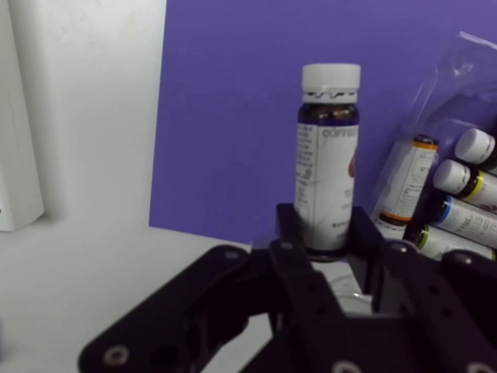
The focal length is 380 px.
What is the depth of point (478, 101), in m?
0.26
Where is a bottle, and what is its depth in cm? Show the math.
Position in the image: (328, 117)
Opposite edges: (320, 260), (331, 64)
Size in the image = √((331 − 320)² + (260 − 64)²) = 196 px
Physical size ≈ 7.6 cm
Depth = focal length × physical size / size in the image = 380 × 7.6 / 196 = 14.7 cm
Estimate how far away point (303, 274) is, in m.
0.10
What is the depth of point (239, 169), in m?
0.29
